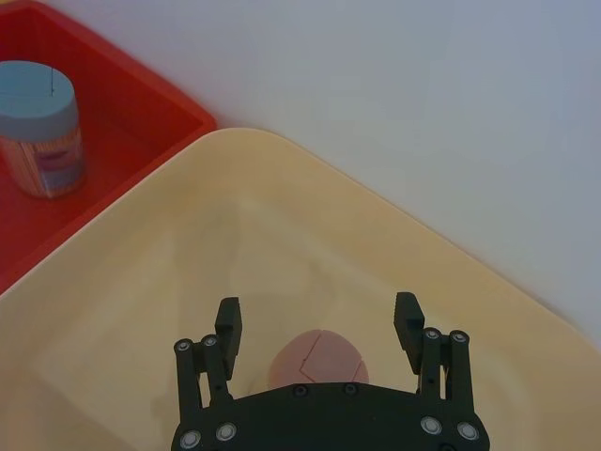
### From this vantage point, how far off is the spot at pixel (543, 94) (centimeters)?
17.5

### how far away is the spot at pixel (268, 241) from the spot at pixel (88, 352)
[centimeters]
14.1

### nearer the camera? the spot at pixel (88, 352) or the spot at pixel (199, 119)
spot at pixel (88, 352)

